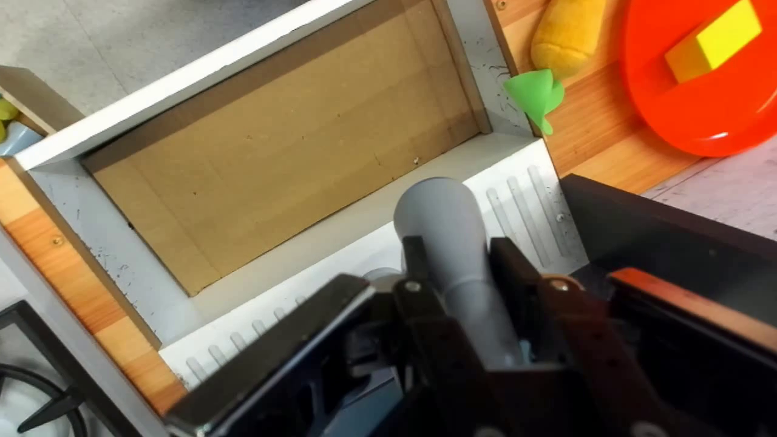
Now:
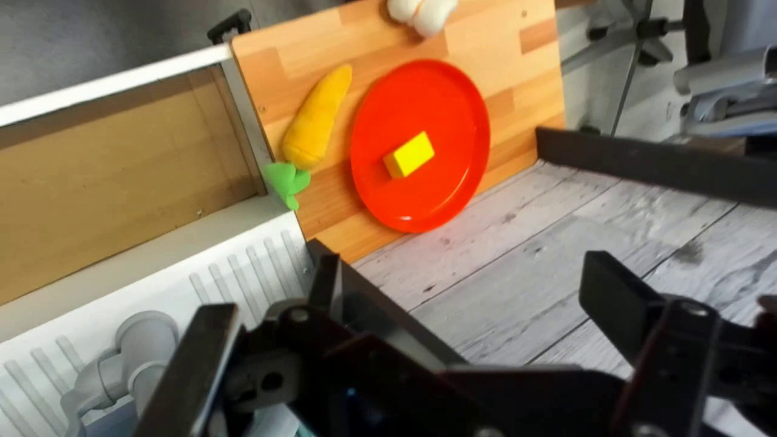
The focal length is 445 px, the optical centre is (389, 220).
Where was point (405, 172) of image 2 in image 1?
[714, 63]
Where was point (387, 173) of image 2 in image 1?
[671, 75]
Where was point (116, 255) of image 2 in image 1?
[338, 214]
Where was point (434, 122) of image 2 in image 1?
out of view
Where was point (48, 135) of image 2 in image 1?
[267, 83]
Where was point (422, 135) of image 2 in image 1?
[742, 3]
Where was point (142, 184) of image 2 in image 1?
[358, 131]
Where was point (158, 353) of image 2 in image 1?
hidden
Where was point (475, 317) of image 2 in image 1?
out of view
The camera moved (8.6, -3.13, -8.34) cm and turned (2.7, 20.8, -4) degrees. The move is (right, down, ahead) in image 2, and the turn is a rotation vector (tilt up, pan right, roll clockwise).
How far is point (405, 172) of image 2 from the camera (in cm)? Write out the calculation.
Match in image 1: (714, 63)
Lens distortion: small
Corrected for the turn = (714, 63) rotated by (-2.7, -20.8, 4) degrees = (516, 124)
Shift in x = 516 - 405 = 111 px
Pixels from centre = 516 - 389 = 127 px
Depth = (focal length * move right - pixels from centre * move ahead) / shift = (445 * 8.6 - 127 * (-8.34)) / 111 = (3827 - (-1059.18)) / 111 = 4886.18 / 111 = 44.0 cm
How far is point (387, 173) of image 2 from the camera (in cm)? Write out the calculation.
Match in image 1: (671, 75)
Lens distortion: small
Corrected for the turn = (671, 75) rotated by (-2.7, -20.8, 4) degrees = (485, 128)
Shift in x = 485 - 387 = 98 px
Pixels from centre = 485 - 389 = 96 px
Depth = (focal length * move right - pixels from centre * move ahead) / shift = (445 * 8.6 - 96 * (-8.34)) / 98 = (3827 - (-800.64)) / 98 = 4627.64 / 98 = 47.2 cm
